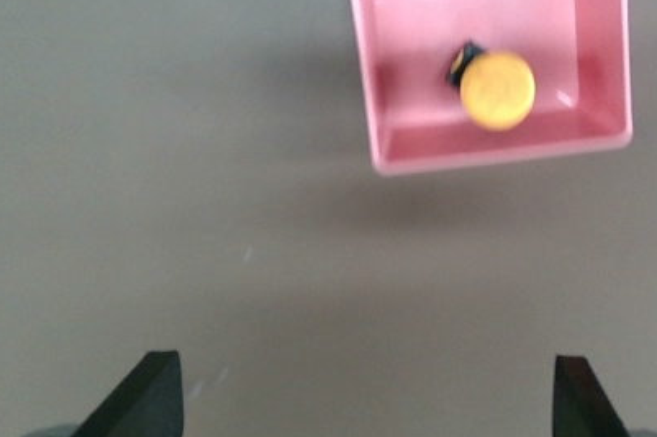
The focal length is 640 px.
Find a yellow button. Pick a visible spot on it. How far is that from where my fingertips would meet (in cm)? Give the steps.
Where the fingertips would meet: pixel (373, 372), depth ≈ 16.4 cm
Yellow button: pixel (497, 89), depth ≈ 33.0 cm
Ahead = object depth - fingertip depth = 33.0 - 16.4 = 16.6 cm
Right of the fingertips ≈ 5.3 cm
Down from the fingertips ≈ -8.7 cm
Total distance = √(ahead² + right² + down²) = √(16.6² + 5.3² + (-8.7)²) = 19.5 cm
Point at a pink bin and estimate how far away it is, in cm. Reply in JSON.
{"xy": [544, 4], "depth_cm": 39.9}
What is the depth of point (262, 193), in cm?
42.0
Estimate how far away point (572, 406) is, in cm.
12.8
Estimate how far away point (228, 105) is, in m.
0.405
